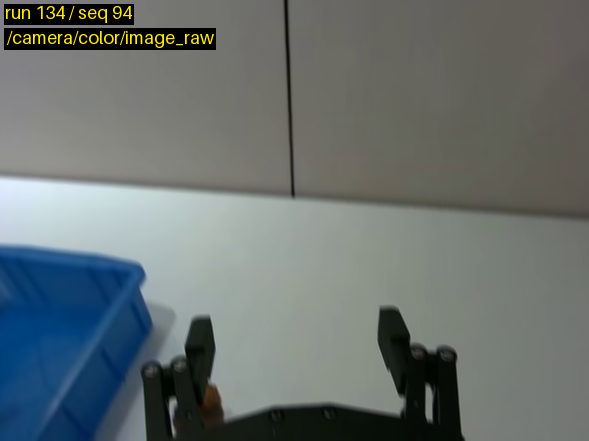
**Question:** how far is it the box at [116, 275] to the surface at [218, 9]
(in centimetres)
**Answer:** 28.0 cm

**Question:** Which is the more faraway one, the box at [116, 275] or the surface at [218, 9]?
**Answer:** the surface at [218, 9]

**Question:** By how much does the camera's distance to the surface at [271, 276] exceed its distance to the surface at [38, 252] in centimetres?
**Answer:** 6.9 cm

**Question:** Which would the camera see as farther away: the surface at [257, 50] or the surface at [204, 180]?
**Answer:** the surface at [204, 180]

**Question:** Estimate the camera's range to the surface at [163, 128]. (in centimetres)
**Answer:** 49.4 cm

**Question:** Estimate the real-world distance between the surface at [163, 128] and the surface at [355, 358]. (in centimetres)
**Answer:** 35.5 cm

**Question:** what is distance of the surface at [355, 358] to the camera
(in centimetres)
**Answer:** 34.3 cm

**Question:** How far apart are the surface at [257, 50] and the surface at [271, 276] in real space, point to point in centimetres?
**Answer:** 24.0 cm

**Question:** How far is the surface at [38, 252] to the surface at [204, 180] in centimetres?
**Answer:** 23.1 cm

